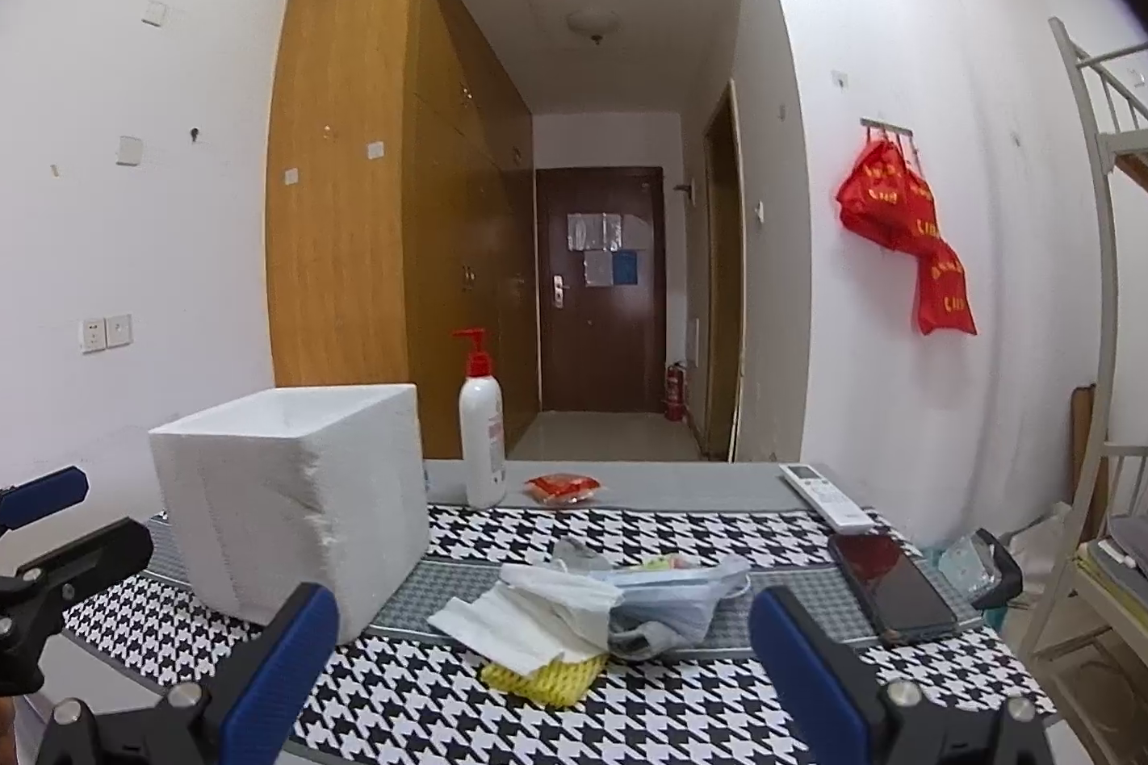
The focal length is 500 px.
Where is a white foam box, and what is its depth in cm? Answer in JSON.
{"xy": [291, 509], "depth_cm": 28.7}
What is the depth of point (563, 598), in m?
0.31
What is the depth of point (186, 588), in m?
0.37
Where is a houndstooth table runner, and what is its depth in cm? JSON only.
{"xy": [622, 726], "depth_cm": 25.1}
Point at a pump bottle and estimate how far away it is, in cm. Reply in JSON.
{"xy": [483, 436], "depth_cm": 53.2}
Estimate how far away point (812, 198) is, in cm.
114.2
